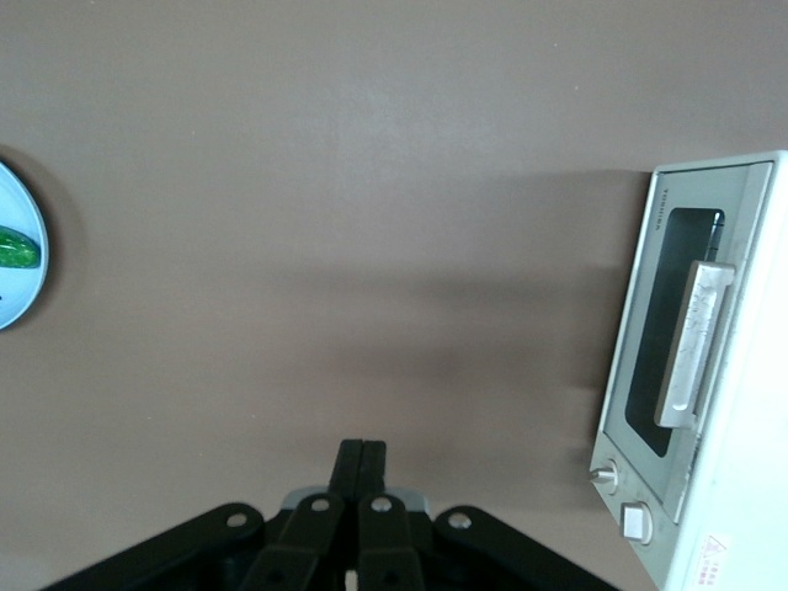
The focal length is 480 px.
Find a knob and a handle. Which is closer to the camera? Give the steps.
Knob: at (635, 514), depth ≈ 42.8 cm
Handle: at (709, 277), depth ≈ 35.0 cm
Comparison: 35.0 < 42.8
Closer to the camera: handle
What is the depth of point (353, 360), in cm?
57.1
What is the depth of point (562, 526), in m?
0.61
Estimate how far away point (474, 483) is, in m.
0.60
